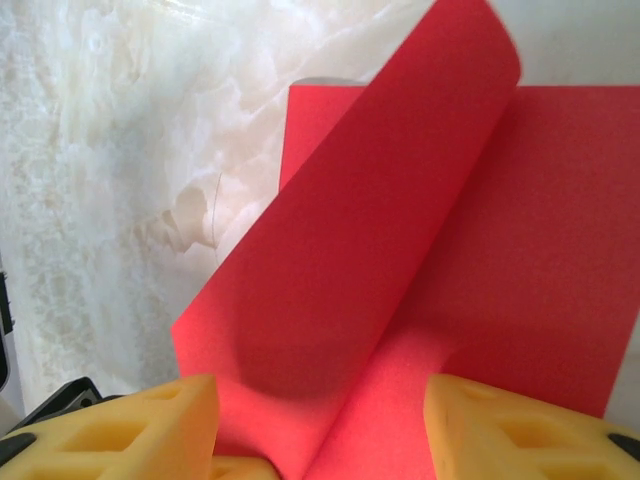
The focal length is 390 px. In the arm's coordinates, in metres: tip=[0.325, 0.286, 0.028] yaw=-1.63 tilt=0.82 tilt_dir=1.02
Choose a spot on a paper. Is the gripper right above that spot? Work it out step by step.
Paper: at (400, 280)
Spot straight below the gripper: (333, 387)
Gap right in the image ≈ 0.014 m
Gap up in the image ≈ 0.028 m
Image right, in the arm's axes = (cos(yaw), sin(yaw)) = (cos(-1.63), sin(-1.63)) = (-0.059, -0.998)
Image up, in the arm's axes = (-sin(yaw), cos(yaw)) = (0.998, -0.059)
Move = gap right × image right + gap up × image up = 0.014 × (-0.059, -0.998) + 0.028 × (0.998, -0.059) = (0.027, -0.016) m
New position = tip + move = (0.325, 0.286) + (0.027, -0.016) = (0.352, 0.270) m
Distance to move = √(0.027² + (-0.016)²) = 0.031 m
Lined up (within 0.02 m)? 0.031 ≥ 0.02, so no
